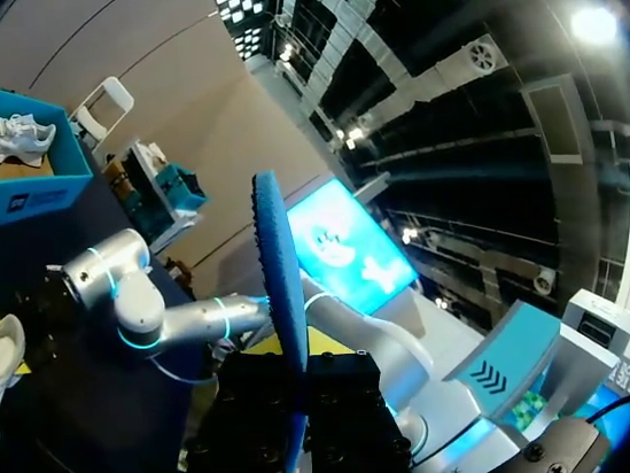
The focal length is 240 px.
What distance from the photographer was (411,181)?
265.77 inches

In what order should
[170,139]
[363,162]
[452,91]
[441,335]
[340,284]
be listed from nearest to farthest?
[340,284], [170,139], [441,335], [452,91], [363,162]

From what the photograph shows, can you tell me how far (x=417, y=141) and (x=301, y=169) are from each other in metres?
4.988

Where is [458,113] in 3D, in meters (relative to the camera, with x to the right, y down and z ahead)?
(3.226, -2.707, 4.195)

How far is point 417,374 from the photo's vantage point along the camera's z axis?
24.2cm

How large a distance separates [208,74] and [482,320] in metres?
9.448

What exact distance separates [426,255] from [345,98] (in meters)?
5.819

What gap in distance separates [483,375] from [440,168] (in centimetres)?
552.4

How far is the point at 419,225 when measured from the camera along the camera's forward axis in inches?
293.54

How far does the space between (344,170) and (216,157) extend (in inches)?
273.75

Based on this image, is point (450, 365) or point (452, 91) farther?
point (452, 91)

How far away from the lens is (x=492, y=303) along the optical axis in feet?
19.485

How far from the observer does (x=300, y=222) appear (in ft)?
6.346

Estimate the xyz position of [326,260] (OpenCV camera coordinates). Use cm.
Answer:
(8.6, 17.6, 181.0)

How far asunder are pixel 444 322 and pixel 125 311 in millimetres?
3399

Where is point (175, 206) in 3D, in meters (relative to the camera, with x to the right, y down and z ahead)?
(-0.930, -0.204, 1.420)

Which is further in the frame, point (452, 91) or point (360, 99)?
point (360, 99)

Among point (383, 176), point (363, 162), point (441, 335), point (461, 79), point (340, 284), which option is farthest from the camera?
point (363, 162)

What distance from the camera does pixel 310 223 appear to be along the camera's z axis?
190.8cm

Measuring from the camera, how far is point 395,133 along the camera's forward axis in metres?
6.206

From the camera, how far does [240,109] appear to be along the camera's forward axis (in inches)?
82.75

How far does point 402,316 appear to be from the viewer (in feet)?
7.865

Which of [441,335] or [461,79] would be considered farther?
[461,79]
